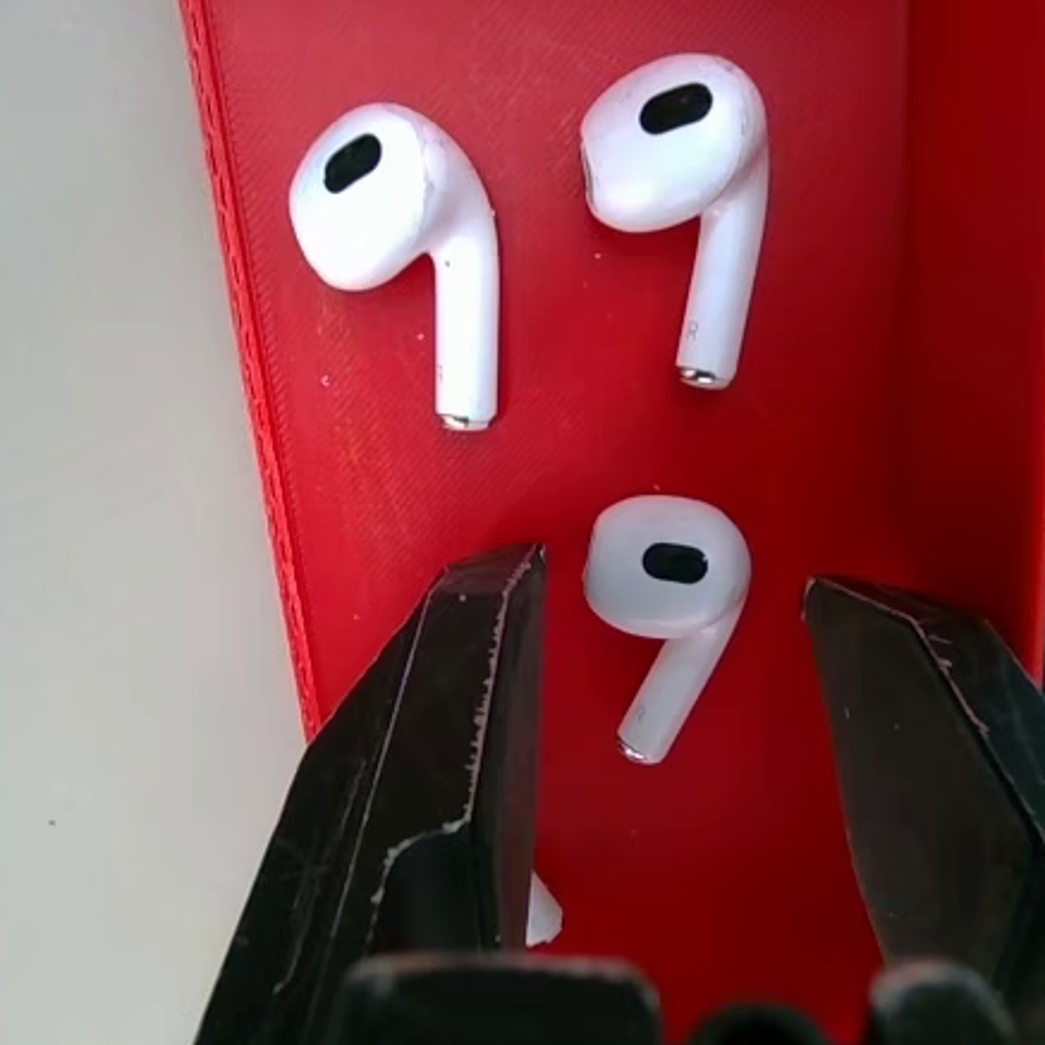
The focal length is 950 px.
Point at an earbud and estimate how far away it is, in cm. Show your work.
Position in the image: (673, 137)
Opposite edges: (601, 221), (764, 221)
Size in pixels = 764 - 601 = 163 px
Actual size: about 1.6 cm
Distance = focal length * actual size / size in pixels = 950 * 1.6 / 163 = 9.3 cm
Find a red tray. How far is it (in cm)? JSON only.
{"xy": [878, 445], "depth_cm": 10.4}
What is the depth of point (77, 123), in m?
0.094
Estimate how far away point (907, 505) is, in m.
0.103
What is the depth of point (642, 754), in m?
0.107
